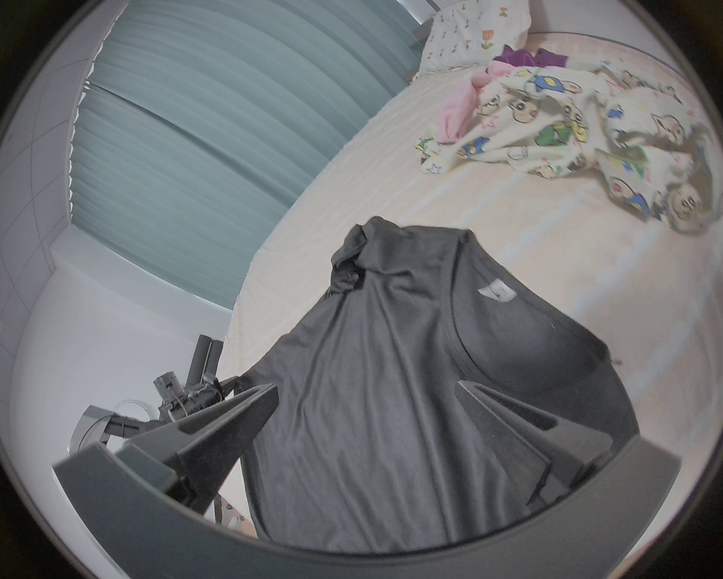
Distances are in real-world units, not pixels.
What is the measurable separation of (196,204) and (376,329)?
6.390ft

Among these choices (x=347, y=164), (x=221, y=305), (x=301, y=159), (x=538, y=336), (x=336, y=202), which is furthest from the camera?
(x=221, y=305)

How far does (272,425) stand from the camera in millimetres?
303

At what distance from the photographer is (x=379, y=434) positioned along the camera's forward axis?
17.2 cm

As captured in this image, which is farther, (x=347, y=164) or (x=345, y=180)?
(x=347, y=164)

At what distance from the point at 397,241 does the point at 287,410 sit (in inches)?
12.64

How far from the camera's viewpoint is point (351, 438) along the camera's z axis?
0.624 feet

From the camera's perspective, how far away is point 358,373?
0.738 ft

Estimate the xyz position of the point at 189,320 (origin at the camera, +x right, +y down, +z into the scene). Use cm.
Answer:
(-204.6, 36.2, 185.3)

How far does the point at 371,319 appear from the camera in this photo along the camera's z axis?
0.245 meters

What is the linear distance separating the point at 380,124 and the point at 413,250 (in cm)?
76.6

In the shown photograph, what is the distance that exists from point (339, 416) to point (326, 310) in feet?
0.541

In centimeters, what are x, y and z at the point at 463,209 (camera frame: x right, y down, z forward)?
(12.9, -10.1, 21.9)

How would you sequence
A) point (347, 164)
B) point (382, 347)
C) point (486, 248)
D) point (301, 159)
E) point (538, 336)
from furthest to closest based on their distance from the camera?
point (301, 159)
point (347, 164)
point (382, 347)
point (486, 248)
point (538, 336)

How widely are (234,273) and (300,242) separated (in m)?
1.791

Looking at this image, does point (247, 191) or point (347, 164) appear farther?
point (247, 191)

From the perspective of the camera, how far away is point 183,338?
1882 mm

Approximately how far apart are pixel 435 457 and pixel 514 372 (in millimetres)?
93

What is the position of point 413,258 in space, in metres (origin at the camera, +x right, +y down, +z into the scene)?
(0.061, -0.036, 0.219)

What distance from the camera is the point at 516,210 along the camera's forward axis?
6.54 inches

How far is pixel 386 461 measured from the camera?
0.153m

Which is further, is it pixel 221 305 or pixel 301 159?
pixel 221 305

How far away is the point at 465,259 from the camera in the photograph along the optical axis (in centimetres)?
18.6
